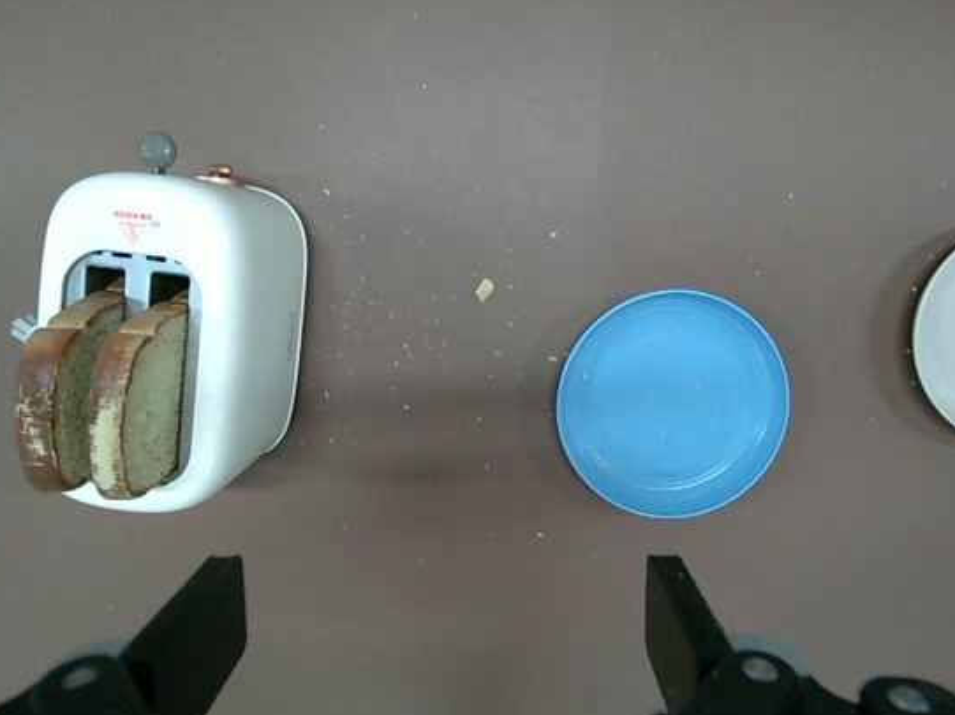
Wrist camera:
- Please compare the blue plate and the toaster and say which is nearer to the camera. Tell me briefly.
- The toaster is nearer the lens.
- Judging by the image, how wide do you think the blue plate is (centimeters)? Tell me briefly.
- Probably around 19.7cm.
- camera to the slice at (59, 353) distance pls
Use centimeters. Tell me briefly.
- Somewhere near 36.6cm.
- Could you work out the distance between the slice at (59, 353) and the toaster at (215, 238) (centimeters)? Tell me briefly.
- Roughly 11.1cm in a straight line.
